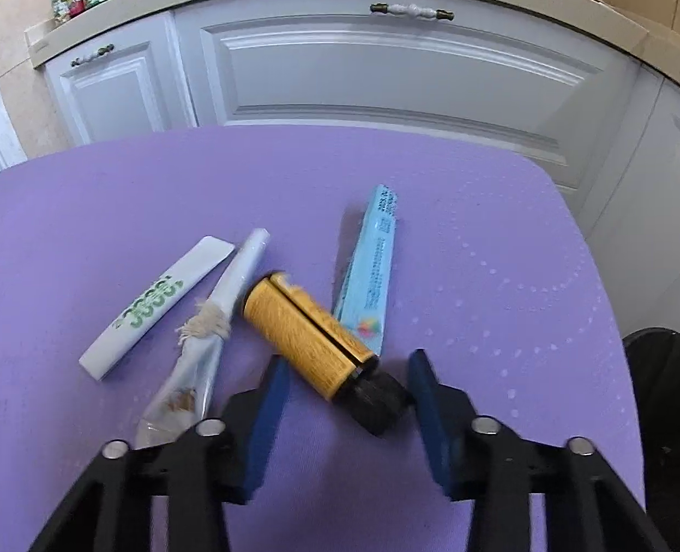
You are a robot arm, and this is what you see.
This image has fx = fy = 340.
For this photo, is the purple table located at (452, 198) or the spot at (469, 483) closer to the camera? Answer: spot at (469, 483)
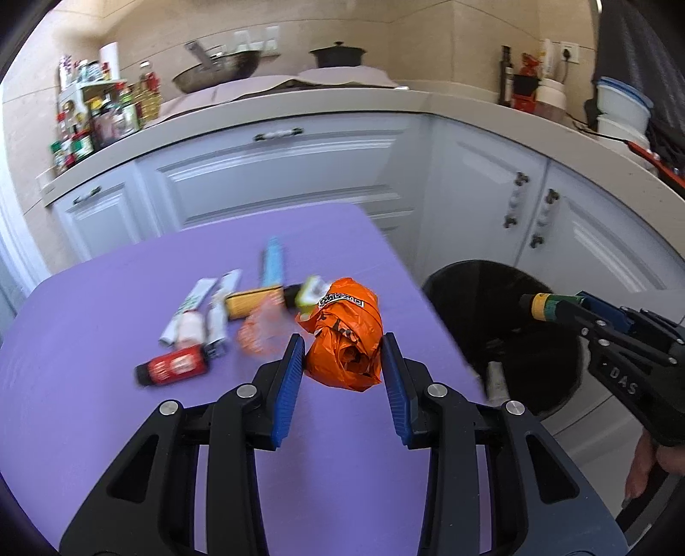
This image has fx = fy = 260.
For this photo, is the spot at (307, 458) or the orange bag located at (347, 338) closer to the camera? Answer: orange bag located at (347, 338)
